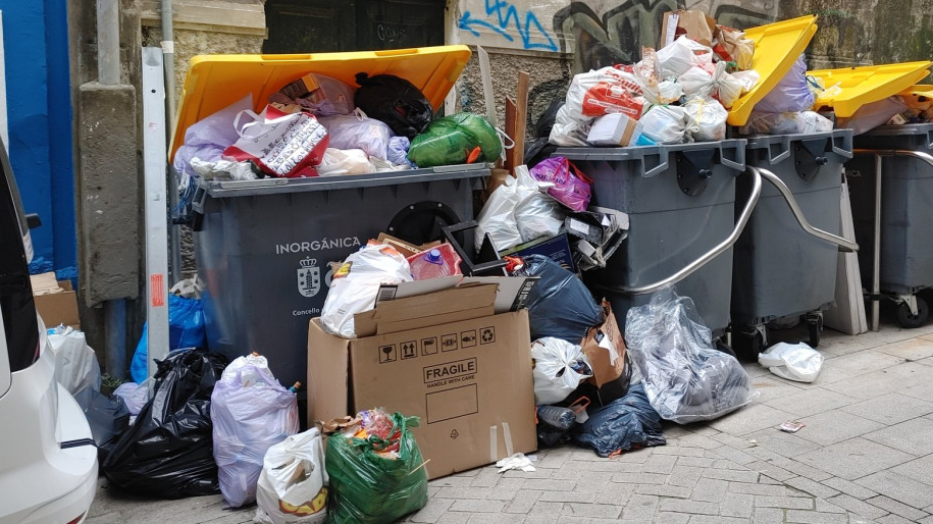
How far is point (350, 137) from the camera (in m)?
4.19
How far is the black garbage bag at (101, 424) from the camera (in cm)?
375.2
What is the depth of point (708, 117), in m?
4.86
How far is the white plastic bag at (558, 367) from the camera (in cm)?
396.3
